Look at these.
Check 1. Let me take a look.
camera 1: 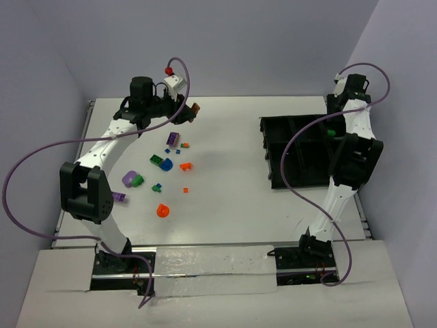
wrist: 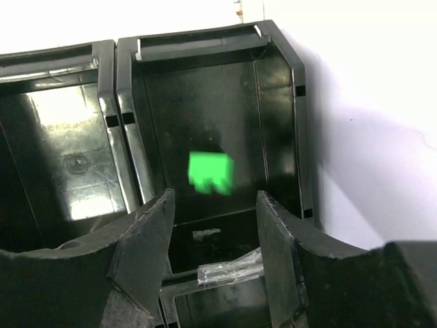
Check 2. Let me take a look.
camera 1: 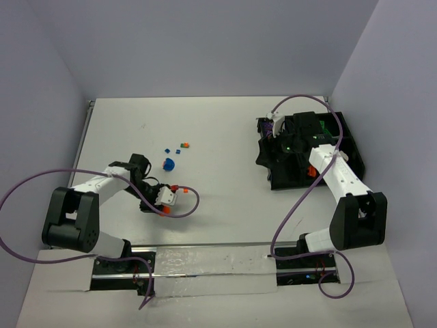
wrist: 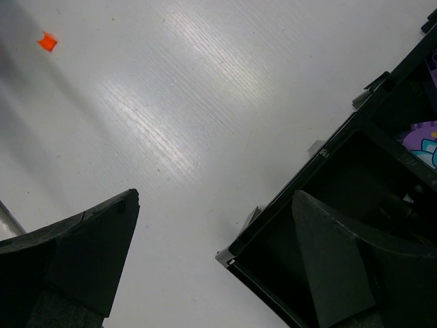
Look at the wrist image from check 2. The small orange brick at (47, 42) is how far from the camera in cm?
33.0
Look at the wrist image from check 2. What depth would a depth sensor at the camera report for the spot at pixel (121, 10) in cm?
30.9
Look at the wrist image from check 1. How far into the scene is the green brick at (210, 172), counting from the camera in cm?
25.6
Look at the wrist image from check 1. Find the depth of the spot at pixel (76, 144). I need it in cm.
23.1
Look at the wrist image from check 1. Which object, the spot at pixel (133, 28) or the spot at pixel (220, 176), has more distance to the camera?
spot at pixel (220, 176)
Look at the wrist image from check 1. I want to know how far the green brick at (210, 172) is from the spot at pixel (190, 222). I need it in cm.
5.4
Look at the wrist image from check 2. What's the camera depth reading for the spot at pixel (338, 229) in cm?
8.8
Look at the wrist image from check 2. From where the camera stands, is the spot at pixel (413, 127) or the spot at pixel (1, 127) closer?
spot at pixel (413, 127)
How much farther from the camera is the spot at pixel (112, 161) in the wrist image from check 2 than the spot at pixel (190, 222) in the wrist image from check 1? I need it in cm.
5.7
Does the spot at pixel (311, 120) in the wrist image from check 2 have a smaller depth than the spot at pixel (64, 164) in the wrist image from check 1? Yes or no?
No
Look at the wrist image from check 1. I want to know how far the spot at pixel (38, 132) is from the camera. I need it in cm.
22.3
